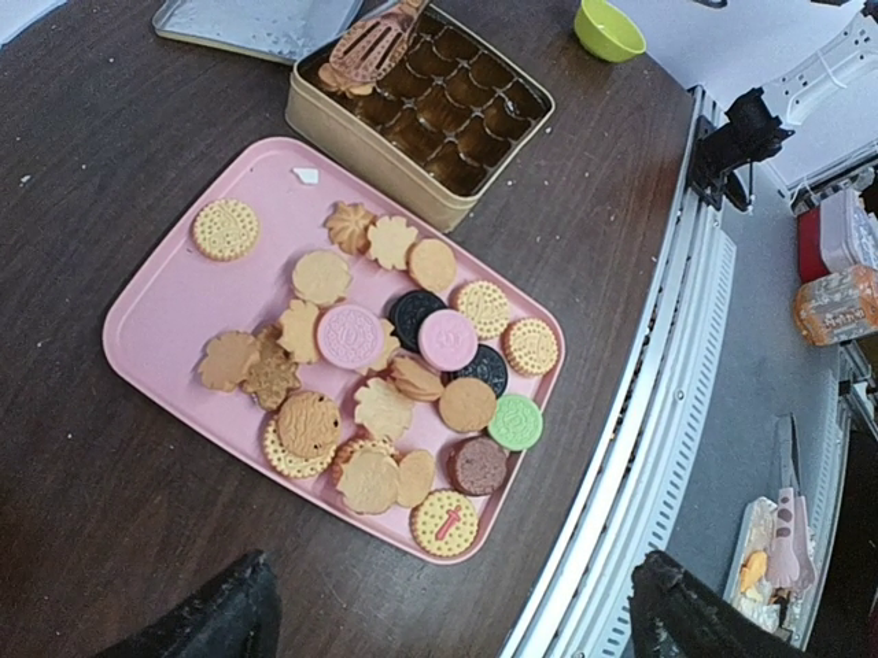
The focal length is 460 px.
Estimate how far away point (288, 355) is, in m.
0.289
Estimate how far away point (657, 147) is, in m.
0.544
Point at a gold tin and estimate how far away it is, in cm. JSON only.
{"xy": [449, 117], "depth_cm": 35.8}
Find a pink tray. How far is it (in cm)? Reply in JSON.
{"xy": [184, 298], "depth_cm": 28.0}
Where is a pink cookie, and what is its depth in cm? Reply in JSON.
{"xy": [446, 336], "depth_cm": 33.0}
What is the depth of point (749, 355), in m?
0.513
